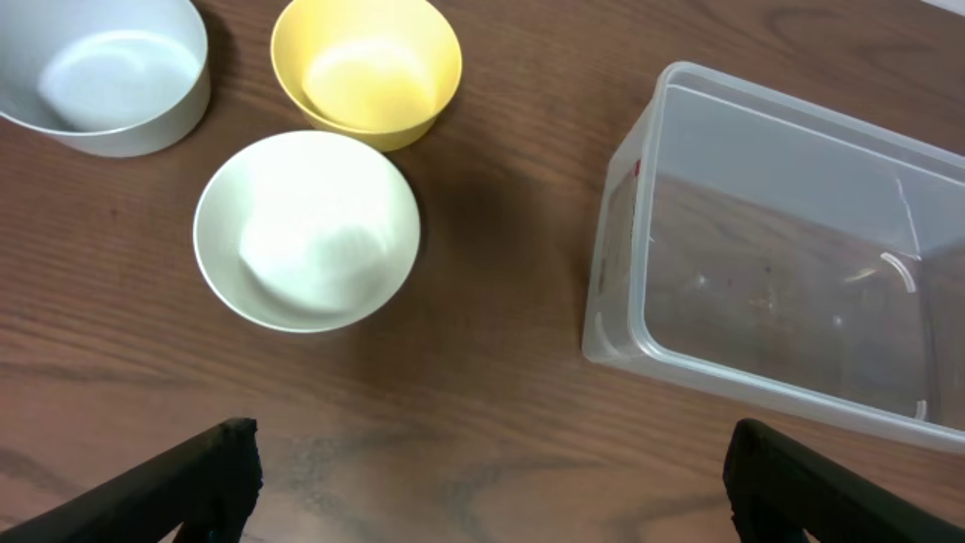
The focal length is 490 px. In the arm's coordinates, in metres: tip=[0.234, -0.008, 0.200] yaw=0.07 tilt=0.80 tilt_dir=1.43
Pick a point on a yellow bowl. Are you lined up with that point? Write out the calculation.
Yellow bowl: pixel (367, 55)
Going straight down, the gripper lands at: (404, 438)
Gap right in the image ≈ -0.045 m
Gap up in the image ≈ 0.267 m
Image right, in the arm's axes = (cos(yaw), sin(yaw)) = (cos(0.07), sin(0.07)) = (0.998, 0.070)
Image up, in the arm's axes = (-sin(yaw), cos(yaw)) = (-0.070, 0.998)
Move = gap right × image right + gap up × image up = -0.045 × (0.998, 0.070) + 0.267 × (-0.070, 0.998) = (-0.064, 0.263) m
Target = tip + move = (0.234, -0.008) + (-0.064, 0.263) = (0.170, 0.255) m
Length of the move = √((-0.064)² + 0.263²) = 0.271 m
Lined up (within 0.02 m)? 0.271 ≥ 0.02, so no
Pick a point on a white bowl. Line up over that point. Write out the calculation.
White bowl: pixel (306, 216)
Going straight down, the gripper lands at: (404, 438)
Gap right in the image ≈ -0.071 m
Gap up in the image ≈ 0.133 m
Image right, in the arm's axes = (cos(yaw), sin(yaw)) = (cos(0.07), sin(0.07)) = (0.998, 0.070)
Image up, in the arm's axes = (-sin(yaw), cos(yaw)) = (-0.070, 0.998)
Move = gap right × image right + gap up × image up = -0.071 × (0.998, 0.070) + 0.133 × (-0.070, 0.998) = (-0.080, 0.128) m
Target = tip + move = (0.234, -0.008) + (-0.080, 0.128) = (0.154, 0.120) m
Length of the move = √((-0.080)² + 0.128²) = 0.151 m
Lined up before the move (within 0.02 m)? 0.151 ≥ 0.02, so no
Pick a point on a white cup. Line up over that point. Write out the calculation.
White cup: pixel (106, 88)
Going straight down, the gripper lands at: (404, 438)
Gap right in the image ≈ -0.207 m
Gap up in the image ≈ 0.212 m
Image right, in the arm's axes = (cos(yaw), sin(yaw)) = (cos(0.07), sin(0.07)) = (0.998, 0.070)
Image up, in the arm's axes = (-sin(yaw), cos(yaw)) = (-0.070, 0.998)
Move = gap right × image right + gap up × image up = -0.207 × (0.998, 0.070) + 0.212 × (-0.070, 0.998) = (-0.221, 0.197) m
Target = tip + move = (0.234, -0.008) + (-0.221, 0.197) = (0.013, 0.189) m
Length of the move = √((-0.221)² + 0.197²) = 0.296 m
Lined up before the move (within 0.02 m)? 0.296 ≥ 0.02, so no
